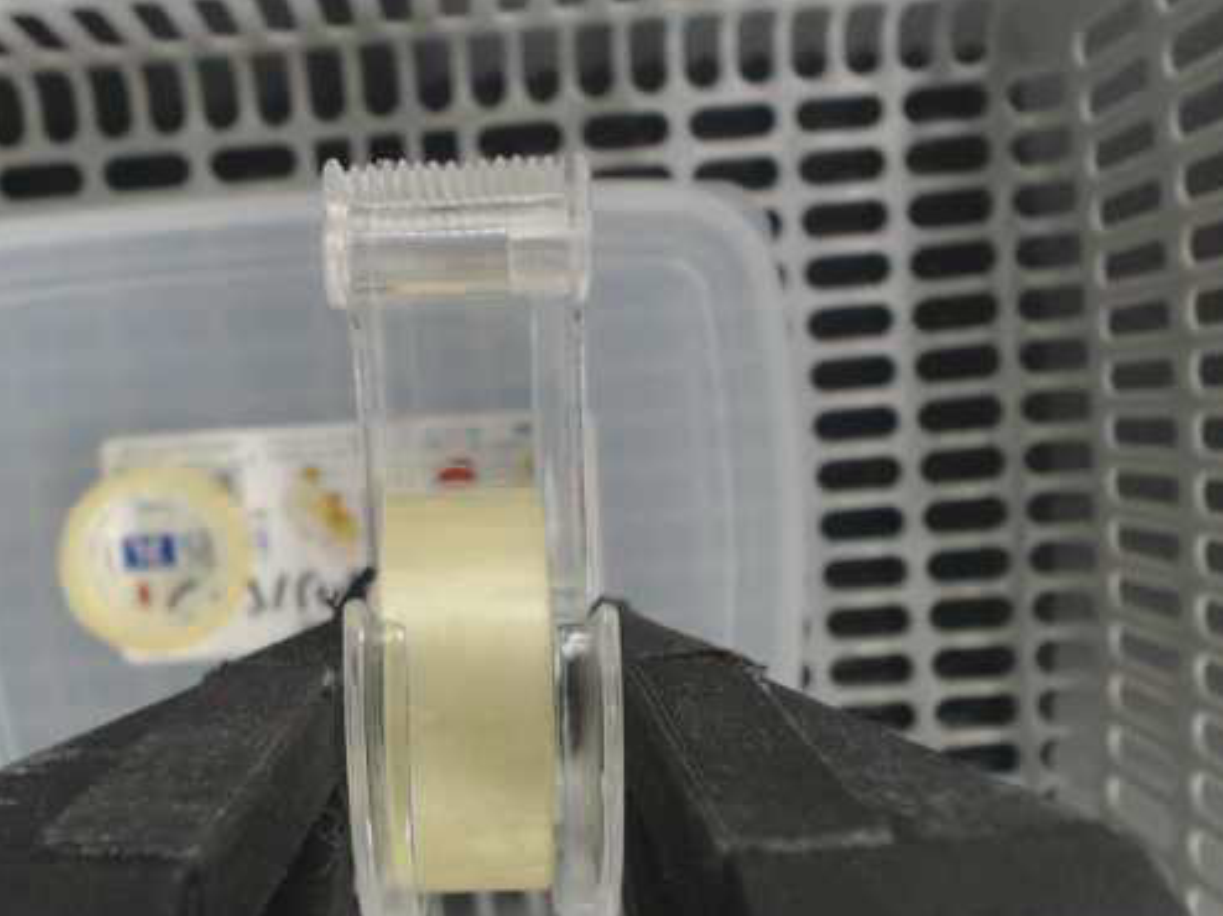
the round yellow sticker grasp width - 4.3 cm.
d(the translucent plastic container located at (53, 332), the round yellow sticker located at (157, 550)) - 5.5 cm.
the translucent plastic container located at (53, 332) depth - 36.3 cm.
